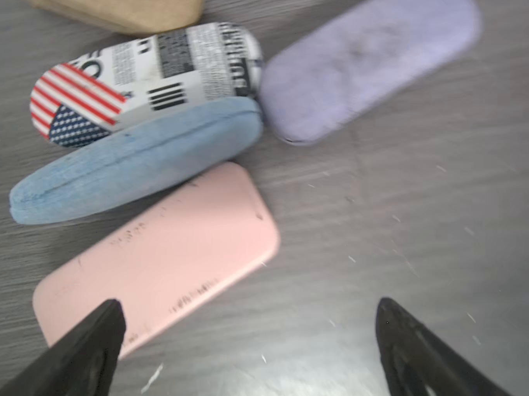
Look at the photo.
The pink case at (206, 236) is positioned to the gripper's left.
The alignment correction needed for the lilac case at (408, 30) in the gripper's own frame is 107 mm right and 86 mm up.
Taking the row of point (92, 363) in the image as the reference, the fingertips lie above it.
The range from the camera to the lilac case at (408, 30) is 169 mm.
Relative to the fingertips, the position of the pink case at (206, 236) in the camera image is higher.
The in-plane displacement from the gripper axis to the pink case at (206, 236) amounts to 23 mm left and 21 mm down.
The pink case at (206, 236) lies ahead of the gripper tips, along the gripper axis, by 66 mm.
